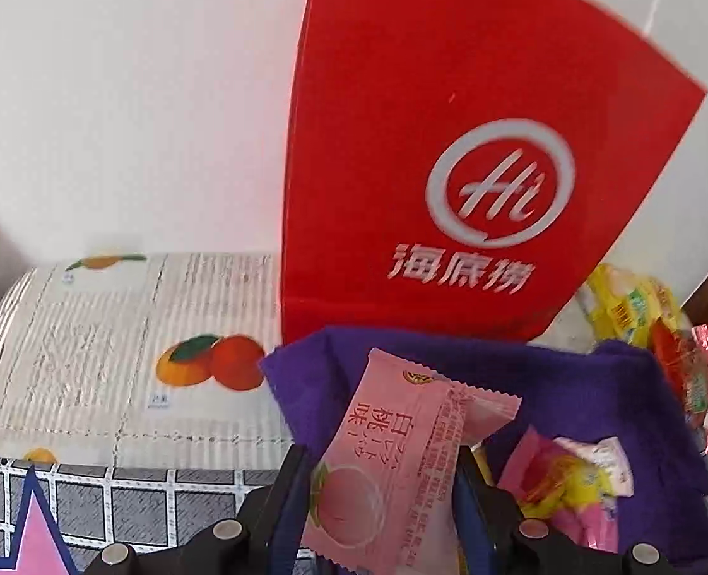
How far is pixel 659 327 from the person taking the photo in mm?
317

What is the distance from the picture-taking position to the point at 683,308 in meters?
0.52

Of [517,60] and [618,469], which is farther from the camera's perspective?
[618,469]

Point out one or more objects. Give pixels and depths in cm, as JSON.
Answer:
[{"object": "pink peach packet", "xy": [392, 487], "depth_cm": 9.8}, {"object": "purple cloth", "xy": [626, 399], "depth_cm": 28.1}]

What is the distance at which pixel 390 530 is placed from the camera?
0.300ft

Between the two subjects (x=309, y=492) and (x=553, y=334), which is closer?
(x=309, y=492)

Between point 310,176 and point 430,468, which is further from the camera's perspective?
point 310,176

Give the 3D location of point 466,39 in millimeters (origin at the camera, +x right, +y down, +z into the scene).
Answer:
(44, -107, 135)

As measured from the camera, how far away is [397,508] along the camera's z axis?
0.10 m

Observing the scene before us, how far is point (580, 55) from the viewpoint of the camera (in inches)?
5.33

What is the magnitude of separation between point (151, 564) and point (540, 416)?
28.3cm

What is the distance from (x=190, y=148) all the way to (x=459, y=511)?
0.30 m

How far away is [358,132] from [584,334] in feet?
1.08

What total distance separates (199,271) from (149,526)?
8.53 inches

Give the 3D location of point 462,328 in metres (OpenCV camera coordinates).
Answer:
(0.081, 0.030, 0.284)

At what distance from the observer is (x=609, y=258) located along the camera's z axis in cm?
41.5

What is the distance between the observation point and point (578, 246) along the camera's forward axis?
228mm

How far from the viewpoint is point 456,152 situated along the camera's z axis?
177 millimetres
